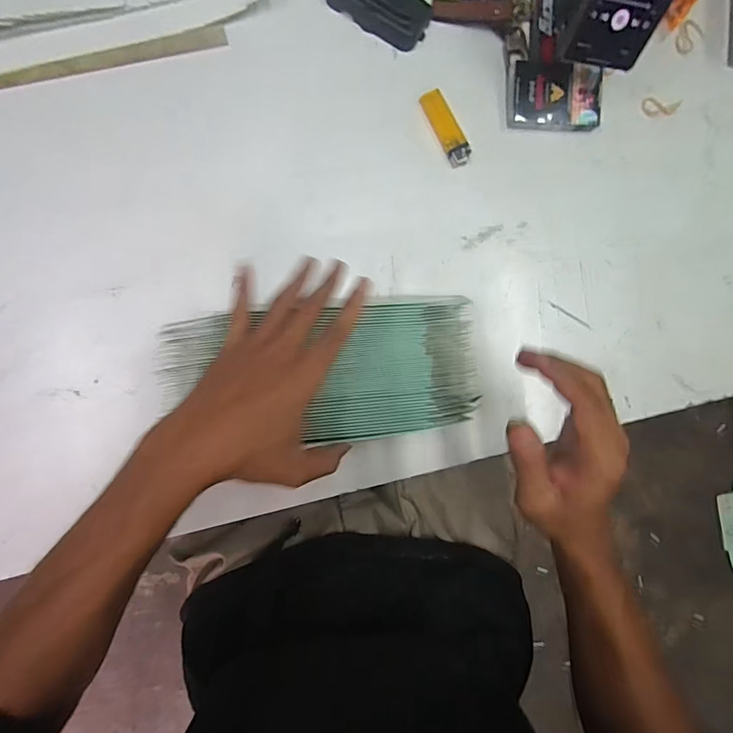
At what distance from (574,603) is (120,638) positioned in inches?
41.73

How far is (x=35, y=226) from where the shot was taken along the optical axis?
0.405 m

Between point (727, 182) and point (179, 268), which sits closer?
point (179, 268)

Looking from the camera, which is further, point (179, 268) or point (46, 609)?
point (179, 268)

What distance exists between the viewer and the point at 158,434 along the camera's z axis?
0.274m

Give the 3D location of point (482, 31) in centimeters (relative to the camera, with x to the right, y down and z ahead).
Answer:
(12.6, -36.3, 46.1)

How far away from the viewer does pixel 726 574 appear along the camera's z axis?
3.950ft

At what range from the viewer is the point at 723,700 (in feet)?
3.812

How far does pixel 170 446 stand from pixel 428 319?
0.215 meters

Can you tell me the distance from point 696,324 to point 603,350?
120 mm

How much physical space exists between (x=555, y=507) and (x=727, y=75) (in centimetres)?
58.3

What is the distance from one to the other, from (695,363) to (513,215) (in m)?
0.265

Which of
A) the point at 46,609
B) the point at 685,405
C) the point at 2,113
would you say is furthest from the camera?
the point at 685,405

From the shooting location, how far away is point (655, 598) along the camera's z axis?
4.099ft

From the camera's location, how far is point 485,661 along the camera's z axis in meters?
0.410

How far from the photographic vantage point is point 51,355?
1.329 ft

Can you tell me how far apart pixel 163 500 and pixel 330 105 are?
0.410 meters

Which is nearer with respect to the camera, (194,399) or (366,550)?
(194,399)

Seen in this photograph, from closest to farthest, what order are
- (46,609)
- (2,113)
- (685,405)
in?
(46,609) < (2,113) < (685,405)

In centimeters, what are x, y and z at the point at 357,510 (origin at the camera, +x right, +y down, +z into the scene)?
(-1.0, 16.0, 47.1)

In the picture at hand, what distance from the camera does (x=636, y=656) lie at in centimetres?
31.6

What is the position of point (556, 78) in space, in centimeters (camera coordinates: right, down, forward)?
(19.9, -30.2, 44.6)

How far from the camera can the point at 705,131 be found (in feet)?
1.613
